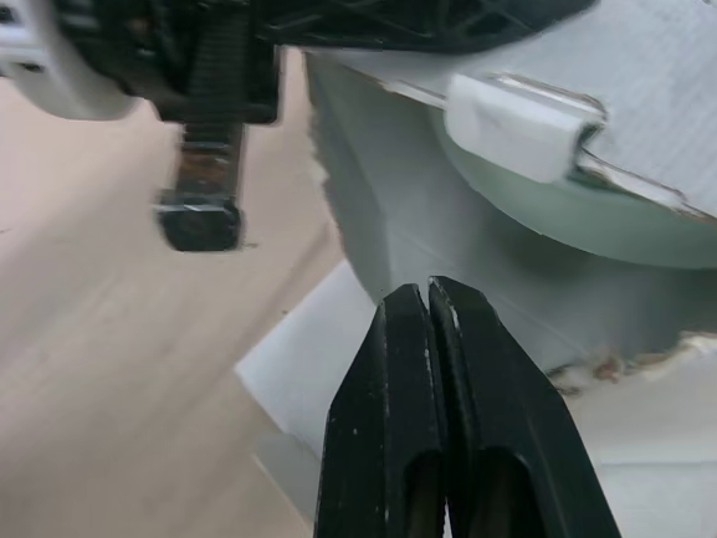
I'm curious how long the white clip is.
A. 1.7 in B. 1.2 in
B. 1.2 in
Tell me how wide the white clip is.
0.7 in
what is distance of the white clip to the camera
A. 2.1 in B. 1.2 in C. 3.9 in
C. 3.9 in
